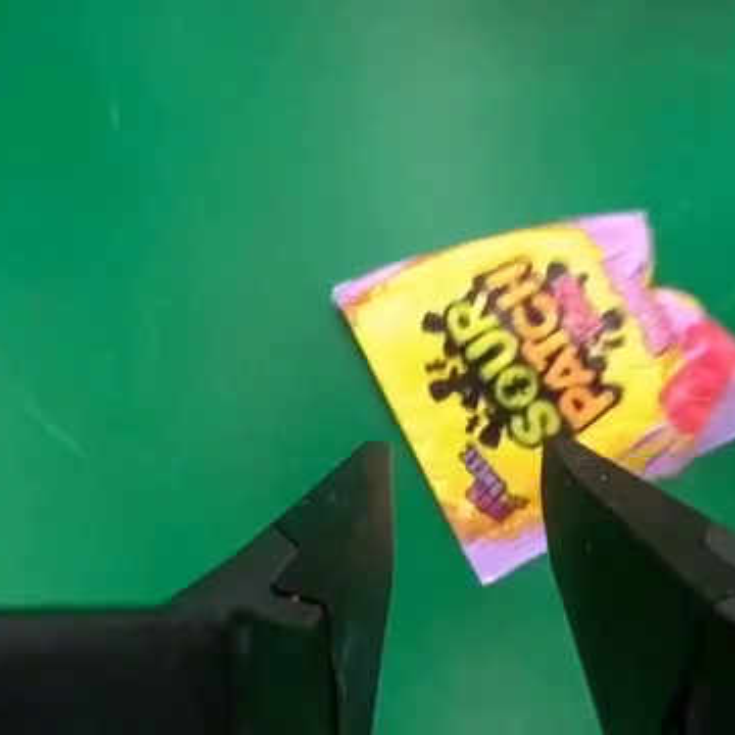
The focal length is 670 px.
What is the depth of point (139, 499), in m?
0.147
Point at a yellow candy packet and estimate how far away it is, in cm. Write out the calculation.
Position in the image: (544, 378)
Edges: (408, 438), (674, 292)
Apparent size = sqrt((674 - 408)**2 + (438 - 292)**2) = 303 px
Real size ~ 6.6 cm
Distance = focal length * real size / apparent size = 670 * 6.6 / 303 = 14.6 cm
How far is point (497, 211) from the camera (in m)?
0.161
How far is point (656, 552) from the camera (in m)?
0.068
